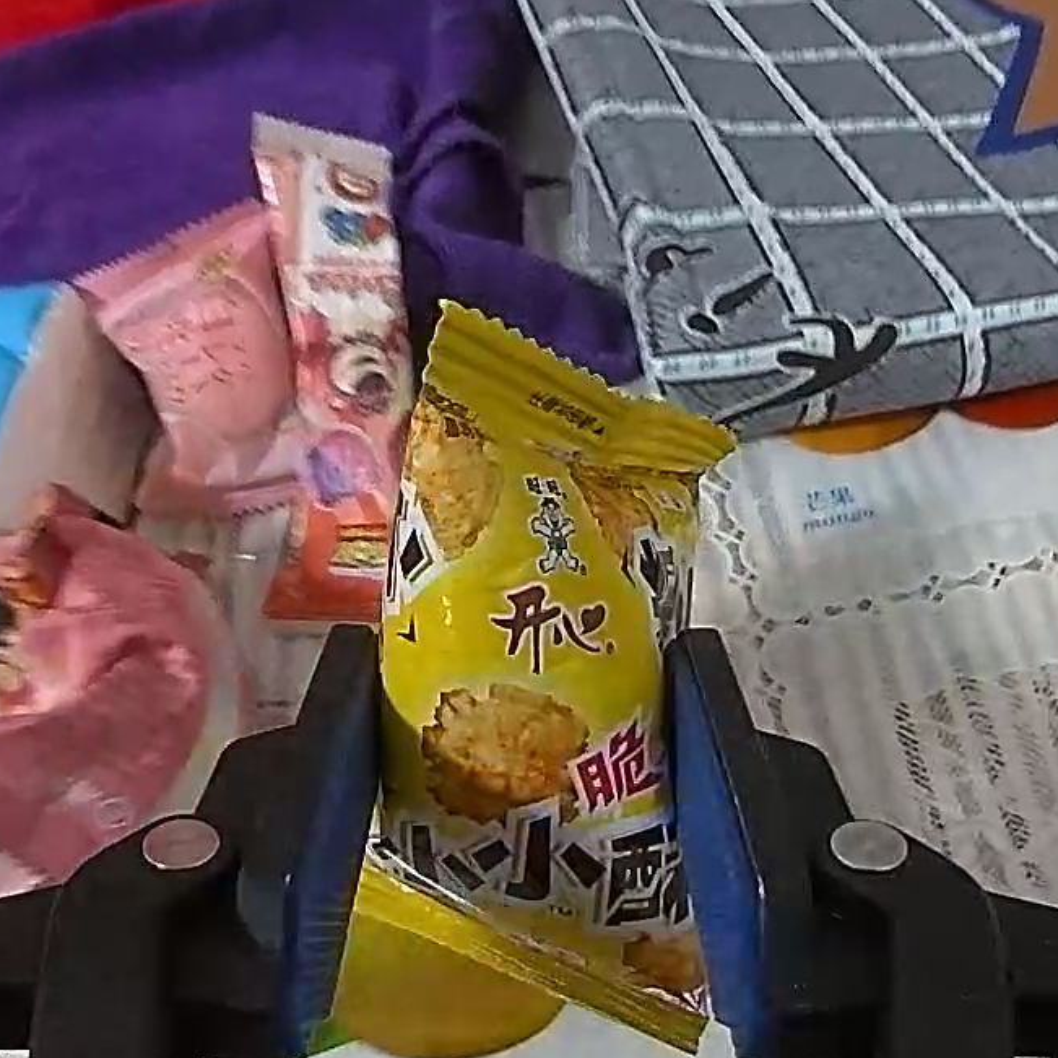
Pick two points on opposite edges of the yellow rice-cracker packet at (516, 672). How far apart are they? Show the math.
True span ≈ 2.9 cm
Edges: (380, 666), (660, 679)
Span in pixels = √((660 - 380)² + (679 - 666)²) = 280 px
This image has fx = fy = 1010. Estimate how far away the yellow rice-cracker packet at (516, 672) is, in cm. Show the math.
Depth = focal length · true span / span in pixels = 1010 · 2.9 / 280 = 10.5 cm
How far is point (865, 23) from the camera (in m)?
0.317
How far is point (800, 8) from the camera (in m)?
0.325
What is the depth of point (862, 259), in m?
0.226
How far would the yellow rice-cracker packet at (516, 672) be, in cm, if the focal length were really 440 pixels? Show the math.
Depth = focal length · true span / span in pixels = 440 · 2.9 / 280 = 4.6 cm
